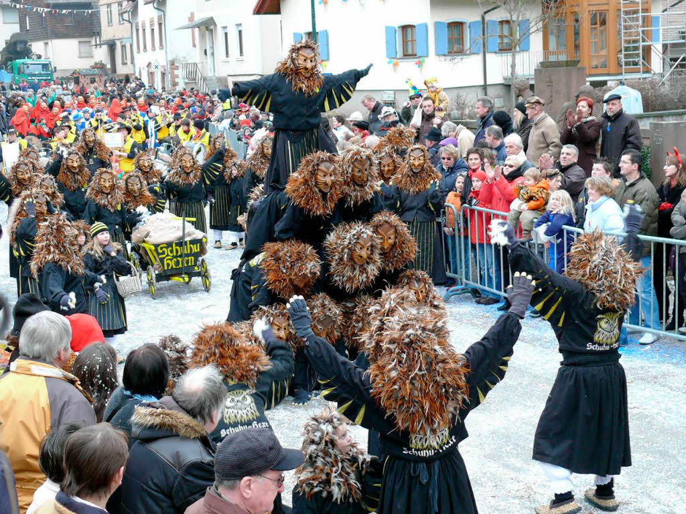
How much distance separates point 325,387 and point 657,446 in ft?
11.2

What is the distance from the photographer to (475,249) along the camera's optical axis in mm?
11062

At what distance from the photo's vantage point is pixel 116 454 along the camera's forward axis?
344 centimetres

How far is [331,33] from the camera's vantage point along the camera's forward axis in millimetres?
31625

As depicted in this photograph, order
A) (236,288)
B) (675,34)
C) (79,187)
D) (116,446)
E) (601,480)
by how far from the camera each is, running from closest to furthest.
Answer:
(116,446) → (601,480) → (236,288) → (79,187) → (675,34)

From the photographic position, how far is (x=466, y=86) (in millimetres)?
30625

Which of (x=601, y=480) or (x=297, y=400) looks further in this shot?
(x=297, y=400)

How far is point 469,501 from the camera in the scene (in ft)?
14.4

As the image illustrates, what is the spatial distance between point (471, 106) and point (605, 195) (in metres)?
18.1

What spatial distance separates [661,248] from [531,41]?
23.6 meters

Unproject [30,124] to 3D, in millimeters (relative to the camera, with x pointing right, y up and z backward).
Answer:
(-10538, 4450, -29562)

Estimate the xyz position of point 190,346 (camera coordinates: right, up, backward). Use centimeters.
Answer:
(-90, -53, -520)

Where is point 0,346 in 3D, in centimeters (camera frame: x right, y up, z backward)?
(-275, -72, -705)

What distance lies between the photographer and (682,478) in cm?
613

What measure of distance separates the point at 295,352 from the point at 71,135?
16.1 m

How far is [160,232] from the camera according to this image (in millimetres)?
12102

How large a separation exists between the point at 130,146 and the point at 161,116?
25.7 ft

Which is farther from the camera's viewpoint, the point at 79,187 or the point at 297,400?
the point at 79,187

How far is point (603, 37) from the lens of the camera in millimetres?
30000

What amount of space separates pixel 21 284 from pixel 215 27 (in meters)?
37.1

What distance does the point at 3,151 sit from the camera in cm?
2059

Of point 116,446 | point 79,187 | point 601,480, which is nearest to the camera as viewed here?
point 116,446

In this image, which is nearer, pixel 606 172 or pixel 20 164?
pixel 606 172
